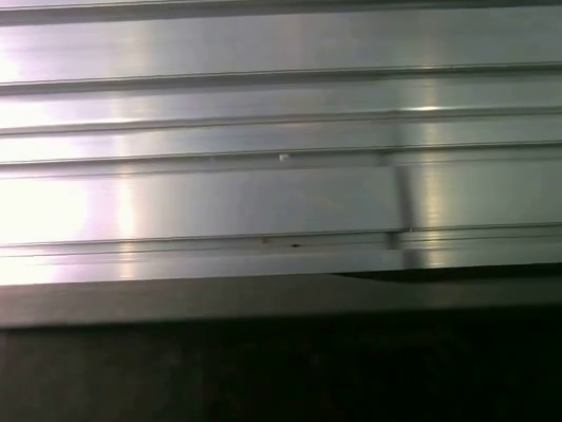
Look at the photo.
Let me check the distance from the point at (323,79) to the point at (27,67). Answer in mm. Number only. 150
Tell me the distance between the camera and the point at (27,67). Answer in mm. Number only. 214
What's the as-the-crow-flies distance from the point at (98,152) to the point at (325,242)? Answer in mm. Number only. 124
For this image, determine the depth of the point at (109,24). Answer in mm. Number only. 215
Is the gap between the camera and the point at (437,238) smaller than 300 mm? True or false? true
